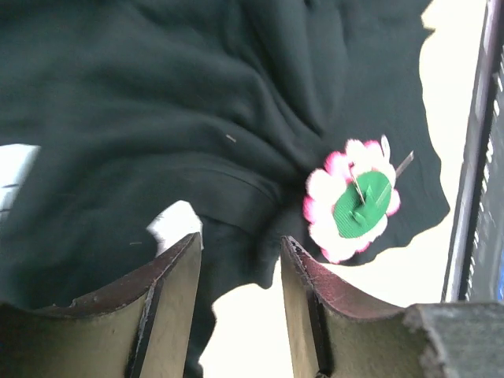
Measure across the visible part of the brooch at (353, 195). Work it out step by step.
Physical size ~ 6.3 cm
Opposite edges: (312, 238), (389, 160)
Size in pixels = sqrt((389 - 312)**2 + (238 - 160)**2) = 110 px
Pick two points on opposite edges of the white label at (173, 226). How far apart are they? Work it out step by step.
Physical size ~ 2.7 cm
Opposite edges: (149, 231), (201, 222)
Size in pixels = sqrt((201 - 149)**2 + (231 - 222)**2) = 53 px
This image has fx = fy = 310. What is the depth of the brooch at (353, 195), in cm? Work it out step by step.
Distance from the camera = focal length * physical size / size in pixels = 310 * 6.3 / 110 = 17.8 cm
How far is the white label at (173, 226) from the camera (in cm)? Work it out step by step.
Distance from the camera = focal length * physical size / size in pixels = 310 * 2.7 / 53 = 15.8 cm
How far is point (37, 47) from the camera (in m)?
0.12
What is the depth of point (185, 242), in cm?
12.8
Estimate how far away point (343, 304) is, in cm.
7.2
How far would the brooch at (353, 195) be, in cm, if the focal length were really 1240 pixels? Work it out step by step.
Distance from the camera = focal length * physical size / size in pixels = 1240 * 6.3 / 110 = 71.0 cm
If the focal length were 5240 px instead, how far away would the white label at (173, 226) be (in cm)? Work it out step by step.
Distance from the camera = focal length * physical size / size in pixels = 5240 * 2.7 / 53 = 266.9 cm
